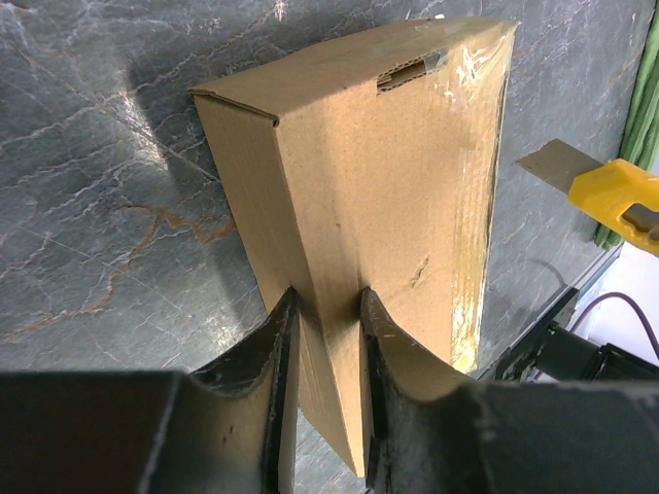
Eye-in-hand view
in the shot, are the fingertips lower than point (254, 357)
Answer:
No.
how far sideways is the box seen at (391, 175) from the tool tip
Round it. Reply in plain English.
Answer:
Looks like 0.02 metres right.
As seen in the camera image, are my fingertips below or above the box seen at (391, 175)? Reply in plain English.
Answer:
In the camera image, the fingertips are below the box seen at (391, 175).
